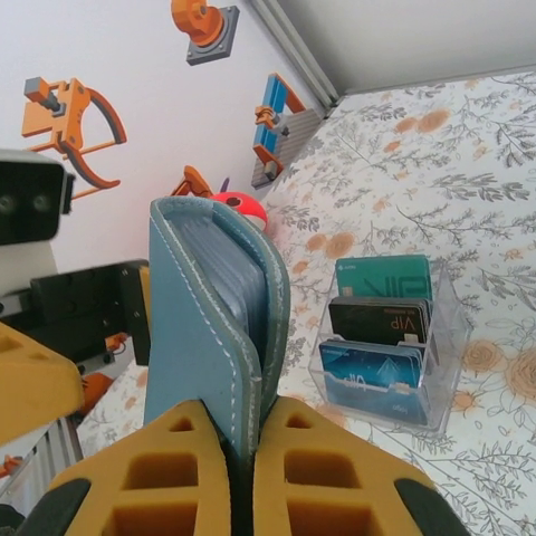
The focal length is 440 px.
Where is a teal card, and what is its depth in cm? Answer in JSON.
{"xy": [399, 276], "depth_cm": 35.5}
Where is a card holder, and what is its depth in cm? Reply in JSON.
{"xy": [419, 407], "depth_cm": 31.1}
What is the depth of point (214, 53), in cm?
72.2
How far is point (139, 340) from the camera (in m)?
0.264
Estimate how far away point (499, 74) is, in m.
0.520
